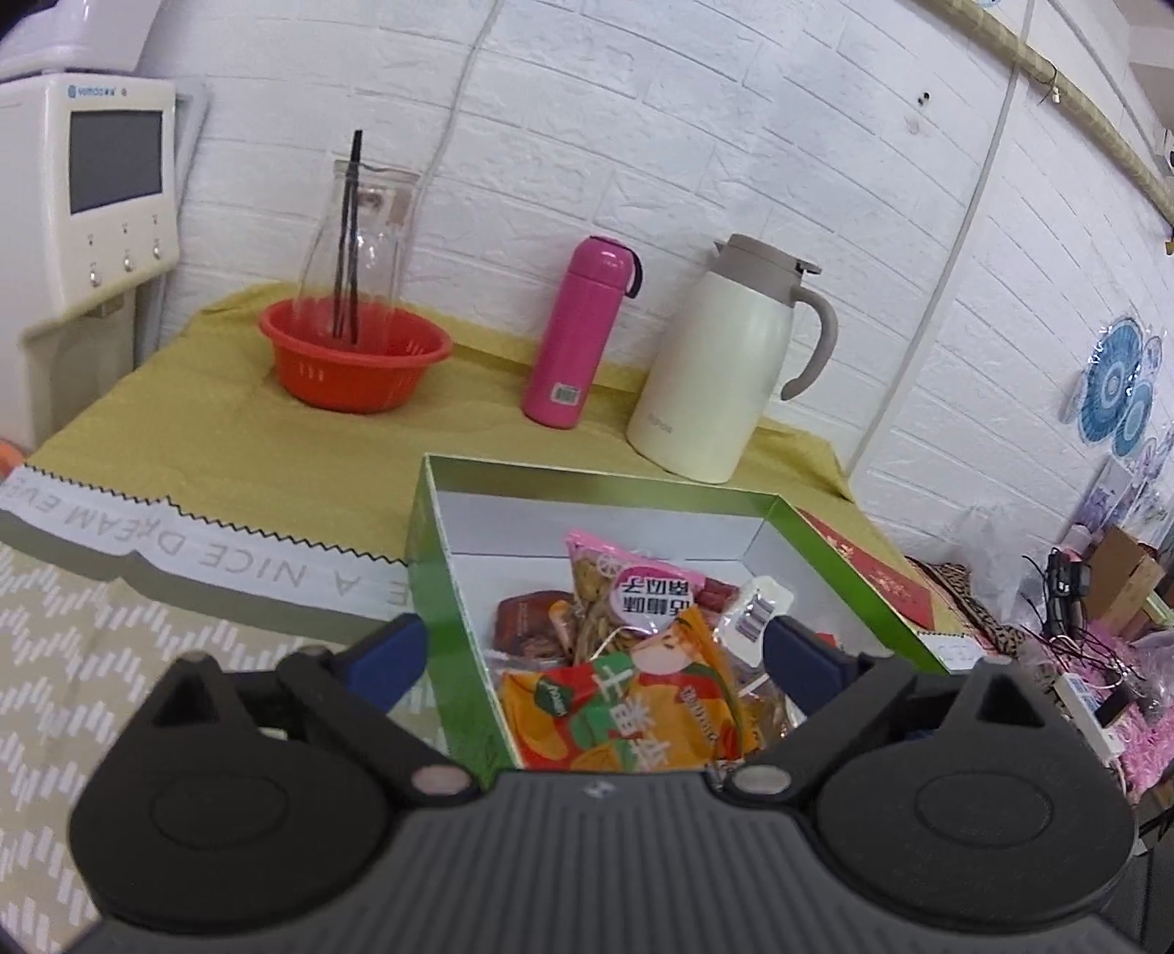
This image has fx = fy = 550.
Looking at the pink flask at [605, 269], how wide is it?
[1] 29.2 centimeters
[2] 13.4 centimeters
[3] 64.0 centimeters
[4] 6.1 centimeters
[4] 6.1 centimeters

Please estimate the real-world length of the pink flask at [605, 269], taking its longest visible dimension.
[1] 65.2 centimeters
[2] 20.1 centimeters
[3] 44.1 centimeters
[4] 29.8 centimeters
[2] 20.1 centimeters

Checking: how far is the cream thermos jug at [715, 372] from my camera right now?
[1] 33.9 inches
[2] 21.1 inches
[2] 21.1 inches

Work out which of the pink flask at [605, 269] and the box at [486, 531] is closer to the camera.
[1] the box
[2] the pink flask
[1] the box

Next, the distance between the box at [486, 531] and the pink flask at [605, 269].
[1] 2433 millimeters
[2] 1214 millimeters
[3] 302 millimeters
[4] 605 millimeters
[3] 302 millimeters

